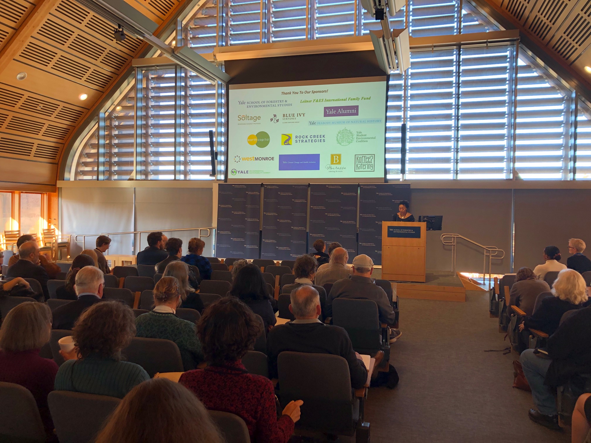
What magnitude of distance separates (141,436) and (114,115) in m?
13.3

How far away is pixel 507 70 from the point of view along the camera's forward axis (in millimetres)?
9641

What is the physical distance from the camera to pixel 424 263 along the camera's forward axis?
285 inches

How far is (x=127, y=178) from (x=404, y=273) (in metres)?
8.97

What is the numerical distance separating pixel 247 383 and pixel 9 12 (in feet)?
34.5

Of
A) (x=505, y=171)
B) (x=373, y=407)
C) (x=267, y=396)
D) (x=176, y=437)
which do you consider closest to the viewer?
(x=176, y=437)

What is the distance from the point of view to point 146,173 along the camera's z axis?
12.2 meters

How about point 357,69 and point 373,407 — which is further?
point 357,69

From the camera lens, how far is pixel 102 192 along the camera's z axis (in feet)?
40.3

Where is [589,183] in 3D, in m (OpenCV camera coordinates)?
(6.53, -0.85, 9.01)

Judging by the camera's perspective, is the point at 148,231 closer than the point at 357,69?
No

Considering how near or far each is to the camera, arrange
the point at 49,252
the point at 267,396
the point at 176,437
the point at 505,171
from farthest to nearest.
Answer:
the point at 49,252 > the point at 505,171 > the point at 267,396 > the point at 176,437

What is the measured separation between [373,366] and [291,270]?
147 inches

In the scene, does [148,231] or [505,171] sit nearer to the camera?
[505,171]

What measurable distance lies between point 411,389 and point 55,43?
35.9 ft

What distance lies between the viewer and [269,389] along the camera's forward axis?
165cm

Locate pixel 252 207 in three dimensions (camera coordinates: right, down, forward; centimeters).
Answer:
(-112, -37, 1062)

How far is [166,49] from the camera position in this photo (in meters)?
8.05

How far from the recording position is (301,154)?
10.2 meters

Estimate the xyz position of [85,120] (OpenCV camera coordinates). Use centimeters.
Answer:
(-645, -310, 1241)

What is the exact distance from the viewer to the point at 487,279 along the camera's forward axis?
9.80 m

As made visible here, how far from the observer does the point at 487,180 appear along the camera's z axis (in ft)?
31.5

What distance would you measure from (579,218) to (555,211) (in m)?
0.49
